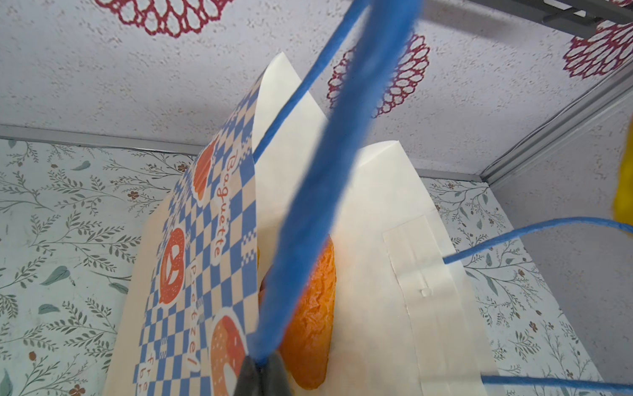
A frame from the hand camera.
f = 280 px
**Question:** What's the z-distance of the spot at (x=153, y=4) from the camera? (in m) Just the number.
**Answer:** 0.334

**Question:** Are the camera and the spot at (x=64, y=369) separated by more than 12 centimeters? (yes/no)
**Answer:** Yes.

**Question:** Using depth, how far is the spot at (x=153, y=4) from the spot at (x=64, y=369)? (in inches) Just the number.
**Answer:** 16.5

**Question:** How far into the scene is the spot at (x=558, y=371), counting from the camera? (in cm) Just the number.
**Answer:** 55.3

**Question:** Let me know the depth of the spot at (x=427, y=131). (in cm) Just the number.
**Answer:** 67.0

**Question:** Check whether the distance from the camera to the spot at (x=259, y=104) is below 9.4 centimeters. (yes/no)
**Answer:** No.

